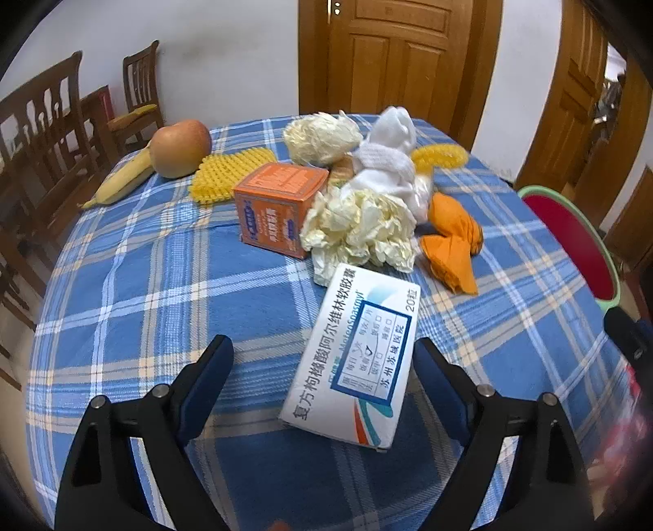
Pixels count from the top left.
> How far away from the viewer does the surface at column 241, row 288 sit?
14.9 cm
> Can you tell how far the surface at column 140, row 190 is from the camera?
22.4 cm
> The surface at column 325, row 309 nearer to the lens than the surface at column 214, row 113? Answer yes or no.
yes
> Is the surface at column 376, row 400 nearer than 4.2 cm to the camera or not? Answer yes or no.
no
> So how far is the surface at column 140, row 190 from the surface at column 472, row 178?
39.6 cm
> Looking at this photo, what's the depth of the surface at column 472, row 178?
25.3 cm
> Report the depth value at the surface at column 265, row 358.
12.3 cm
